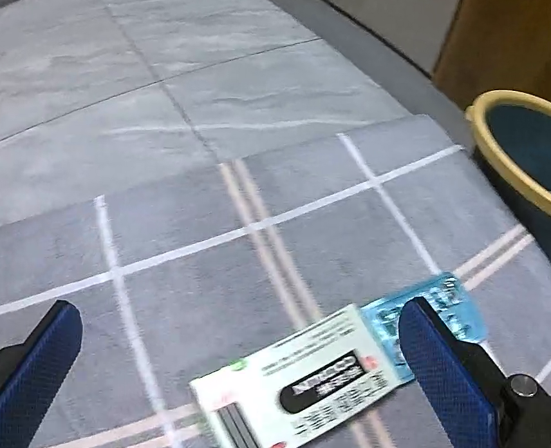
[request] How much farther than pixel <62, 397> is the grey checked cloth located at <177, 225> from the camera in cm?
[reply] 9.3
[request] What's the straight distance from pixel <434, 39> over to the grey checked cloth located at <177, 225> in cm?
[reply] 63.1
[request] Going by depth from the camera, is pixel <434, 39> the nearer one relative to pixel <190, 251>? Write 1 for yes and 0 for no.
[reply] 0
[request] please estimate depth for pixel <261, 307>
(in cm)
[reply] 29.3
